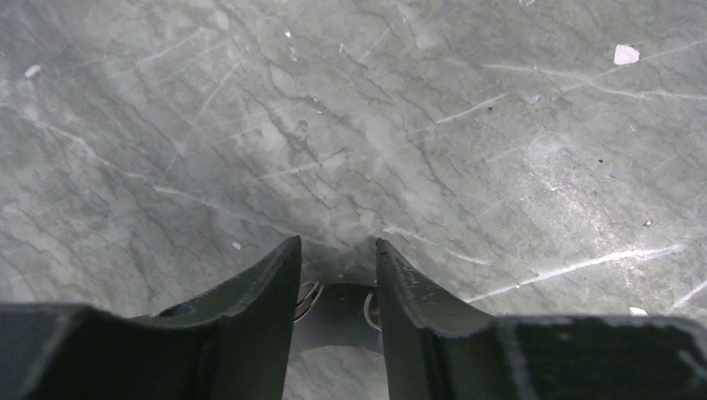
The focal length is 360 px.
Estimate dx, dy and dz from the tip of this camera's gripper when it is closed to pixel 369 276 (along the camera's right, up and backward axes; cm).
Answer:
(1.3, -1.5, -0.7)

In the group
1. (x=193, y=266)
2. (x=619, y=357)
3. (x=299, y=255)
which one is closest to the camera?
(x=619, y=357)

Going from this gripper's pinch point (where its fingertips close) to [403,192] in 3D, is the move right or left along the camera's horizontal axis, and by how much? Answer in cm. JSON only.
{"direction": "right", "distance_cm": 2.8}

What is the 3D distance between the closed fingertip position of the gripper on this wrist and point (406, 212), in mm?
32

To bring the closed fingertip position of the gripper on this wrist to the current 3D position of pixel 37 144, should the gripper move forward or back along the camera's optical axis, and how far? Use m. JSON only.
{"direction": "forward", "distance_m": 0.020}

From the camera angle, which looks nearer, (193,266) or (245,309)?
(245,309)

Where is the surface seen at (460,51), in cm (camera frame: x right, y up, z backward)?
(4.6, 6.4, -15.2)

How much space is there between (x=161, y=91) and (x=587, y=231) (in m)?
0.20

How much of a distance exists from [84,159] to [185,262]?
6.9 centimetres

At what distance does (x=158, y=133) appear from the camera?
16.4 centimetres

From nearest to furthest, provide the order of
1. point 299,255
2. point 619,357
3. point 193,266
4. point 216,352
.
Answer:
point 619,357 → point 216,352 → point 299,255 → point 193,266

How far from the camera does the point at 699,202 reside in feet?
0.47

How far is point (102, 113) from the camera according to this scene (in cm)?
16.6

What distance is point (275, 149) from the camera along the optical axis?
0.16m

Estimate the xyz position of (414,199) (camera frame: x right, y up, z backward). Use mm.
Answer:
(27, 1, -154)

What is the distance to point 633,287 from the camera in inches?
5.76

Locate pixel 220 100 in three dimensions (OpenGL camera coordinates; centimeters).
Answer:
(-5.9, 4.6, -16.1)

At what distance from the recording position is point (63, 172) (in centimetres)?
16.8

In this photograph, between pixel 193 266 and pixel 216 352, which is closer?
pixel 216 352

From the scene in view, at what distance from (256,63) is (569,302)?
0.555 feet

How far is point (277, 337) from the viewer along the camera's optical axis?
0.10 m

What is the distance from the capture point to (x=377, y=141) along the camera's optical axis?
155 mm

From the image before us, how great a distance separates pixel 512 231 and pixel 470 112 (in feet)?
0.17

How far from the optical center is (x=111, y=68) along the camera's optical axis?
0.17m

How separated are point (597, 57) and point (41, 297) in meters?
0.27

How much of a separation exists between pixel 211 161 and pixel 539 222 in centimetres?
14.5
